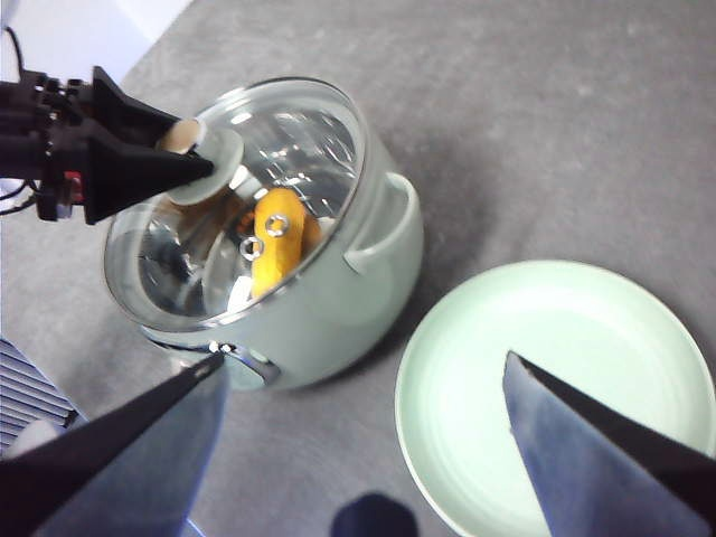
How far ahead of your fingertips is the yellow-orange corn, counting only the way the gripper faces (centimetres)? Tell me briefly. It's 28.9 centimetres.
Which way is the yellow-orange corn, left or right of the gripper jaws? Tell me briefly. The answer is left.
